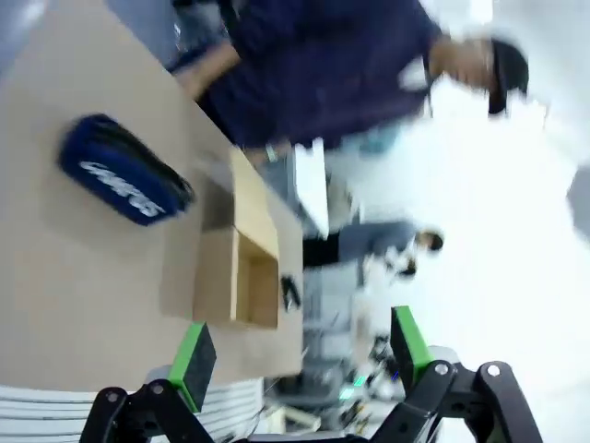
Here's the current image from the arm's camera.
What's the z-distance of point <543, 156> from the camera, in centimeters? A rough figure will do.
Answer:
395 cm
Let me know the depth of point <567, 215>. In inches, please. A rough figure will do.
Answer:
142 in
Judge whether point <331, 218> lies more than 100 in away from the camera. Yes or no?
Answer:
Yes
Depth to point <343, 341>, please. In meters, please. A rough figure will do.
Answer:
3.79 m
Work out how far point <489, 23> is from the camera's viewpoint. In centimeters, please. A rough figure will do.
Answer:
397 cm
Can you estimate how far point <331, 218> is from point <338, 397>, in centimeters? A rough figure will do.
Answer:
283 cm
